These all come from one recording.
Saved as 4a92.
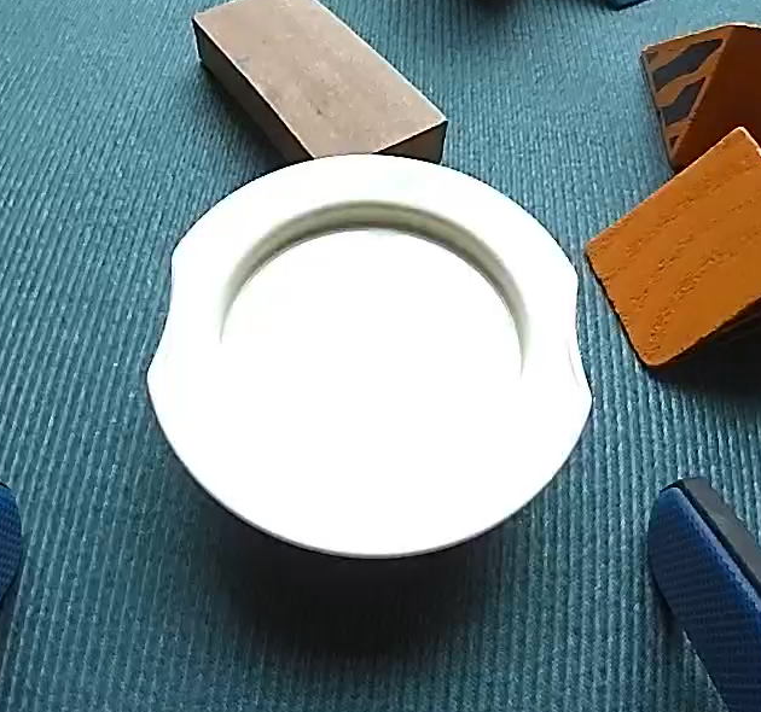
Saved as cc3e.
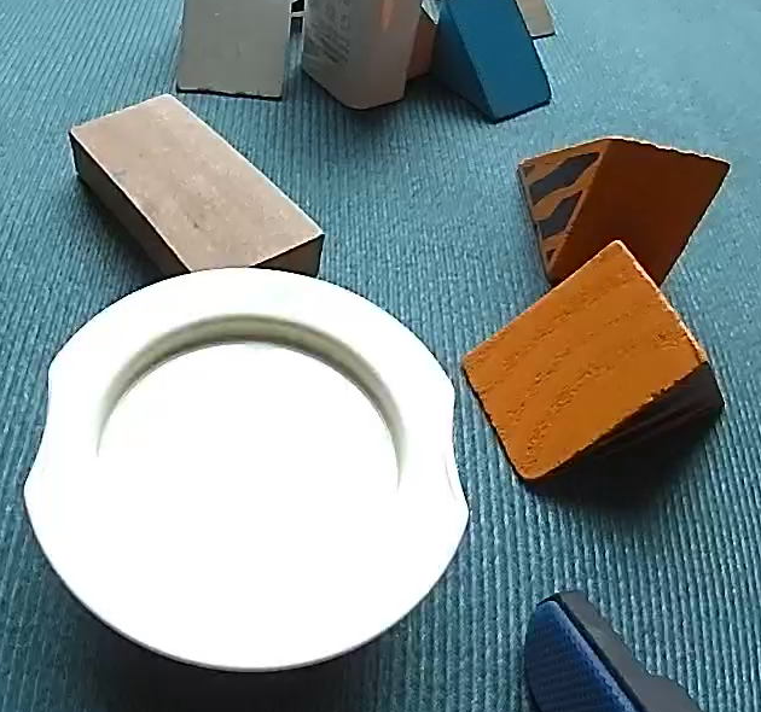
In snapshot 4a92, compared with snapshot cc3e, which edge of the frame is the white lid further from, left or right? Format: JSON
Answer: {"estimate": "left"}
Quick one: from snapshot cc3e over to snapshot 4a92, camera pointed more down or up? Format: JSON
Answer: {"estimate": "down"}
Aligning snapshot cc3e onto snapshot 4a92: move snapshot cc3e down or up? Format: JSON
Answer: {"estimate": "up"}
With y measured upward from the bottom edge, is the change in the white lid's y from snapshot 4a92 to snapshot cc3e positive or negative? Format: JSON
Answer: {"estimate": "negative"}
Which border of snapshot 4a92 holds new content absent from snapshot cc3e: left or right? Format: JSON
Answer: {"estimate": "left"}
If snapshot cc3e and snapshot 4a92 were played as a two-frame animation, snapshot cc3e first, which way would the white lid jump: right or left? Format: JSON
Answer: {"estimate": "right"}
